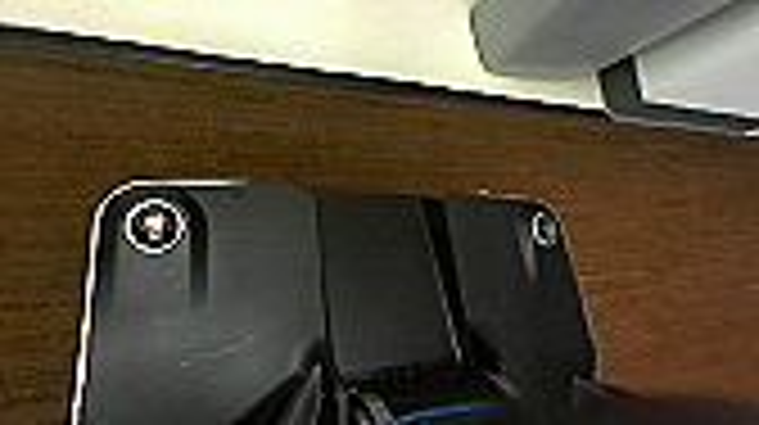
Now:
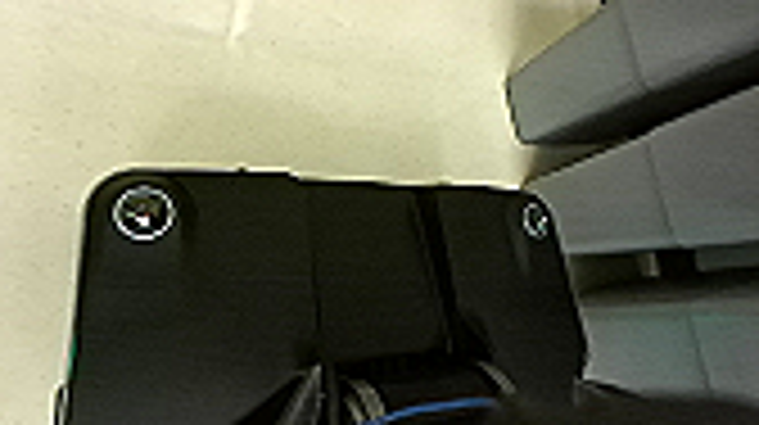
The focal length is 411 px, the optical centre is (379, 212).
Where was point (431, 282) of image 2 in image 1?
[439, 293]
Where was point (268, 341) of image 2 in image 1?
[277, 353]
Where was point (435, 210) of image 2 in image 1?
[445, 223]
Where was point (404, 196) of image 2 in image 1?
[412, 206]
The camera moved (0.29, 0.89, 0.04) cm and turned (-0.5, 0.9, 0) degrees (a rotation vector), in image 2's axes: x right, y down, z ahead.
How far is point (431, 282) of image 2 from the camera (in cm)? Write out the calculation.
Same point in image 1: (439, 293)
Lens distortion: small
Corrected for the turn = (439, 293) rotated by (0.5, -0.9, 0) degrees = (432, 289)
Disparity in y = 289 - 282 = 7 px, too small to triangulate
Depth: about 57.0 cm
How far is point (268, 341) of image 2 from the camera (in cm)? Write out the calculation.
Same point in image 1: (277, 353)
Lens distortion: small
Corrected for the turn = (277, 353) rotated by (0.5, -0.9, 0) degrees = (270, 350)
Disparity in y = 350 - 341 = 9 px, too small to triangulate
Depth: about 43.6 cm
